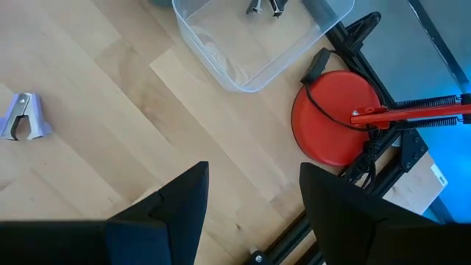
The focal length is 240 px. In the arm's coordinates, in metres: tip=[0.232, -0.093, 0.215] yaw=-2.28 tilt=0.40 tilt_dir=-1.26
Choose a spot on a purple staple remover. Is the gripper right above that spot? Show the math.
Purple staple remover: pixel (25, 106)
Spot straight below the gripper: (205, 142)
Offset right in the picture: about -0.207 m
Offset up in the picture: about 0.044 m
Picture right, in the arm's axes = (cos(yaw), sin(yaw)) = (cos(-2.28), sin(-2.28)) = (-0.651, -0.759)
Picture up, in the arm's axes = (-sin(yaw), cos(yaw)) = (0.759, -0.651)
Move = offset right * picture right + offset up * picture up = -0.207 * (-0.651, -0.759) + 0.044 * (0.759, -0.651) = (0.168, 0.128) m
Goal = tip + move = (0.232, -0.093) + (0.168, 0.128) = (0.400, 0.035) m
Length of the move = sqrt(0.168^2 + 0.128^2) = 0.211 m
Lined up (within 0.02 m)? 0.211 >= 0.02, so no
